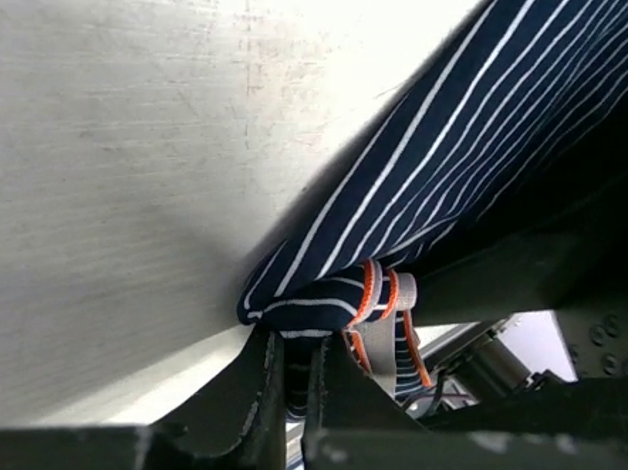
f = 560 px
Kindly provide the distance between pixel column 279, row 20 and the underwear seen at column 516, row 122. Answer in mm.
80mm
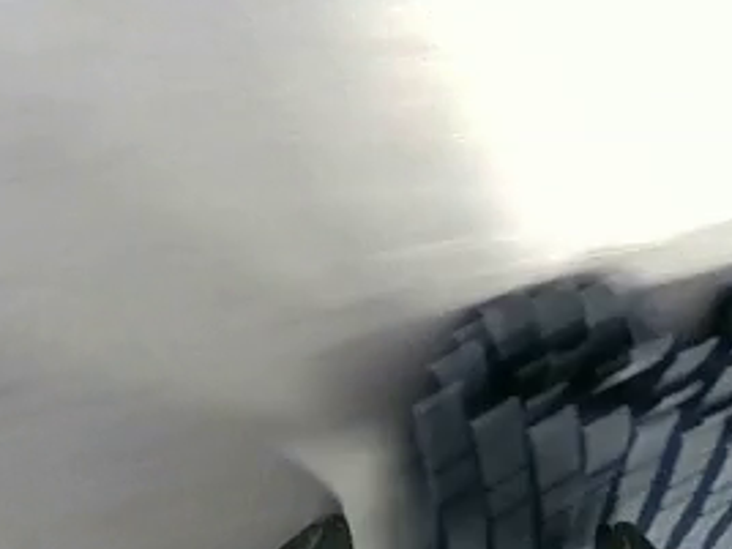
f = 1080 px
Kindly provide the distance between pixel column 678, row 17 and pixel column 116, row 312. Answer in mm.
70mm
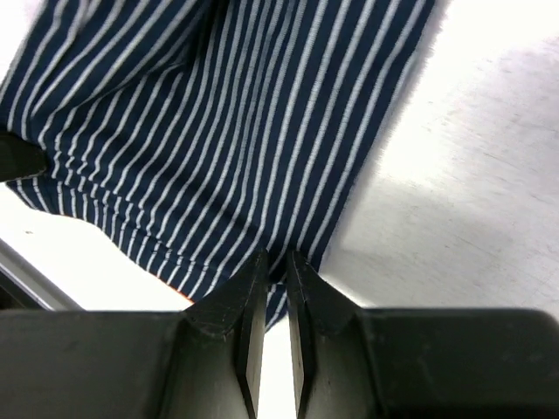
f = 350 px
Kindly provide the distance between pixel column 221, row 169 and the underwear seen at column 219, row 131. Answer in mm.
17mm
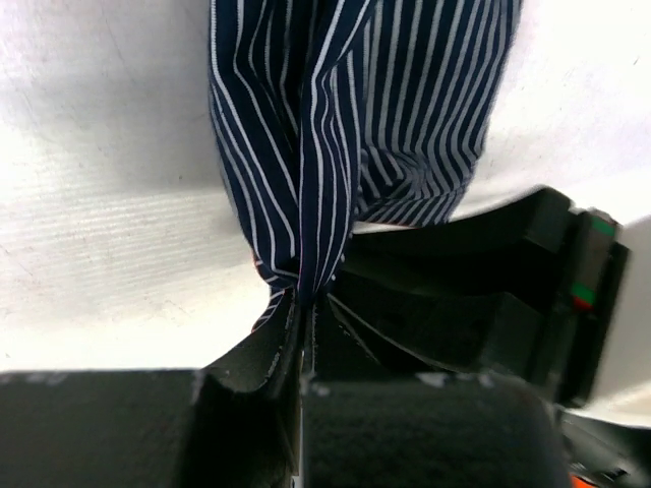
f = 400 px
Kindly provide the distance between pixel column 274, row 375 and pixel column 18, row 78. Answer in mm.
108mm
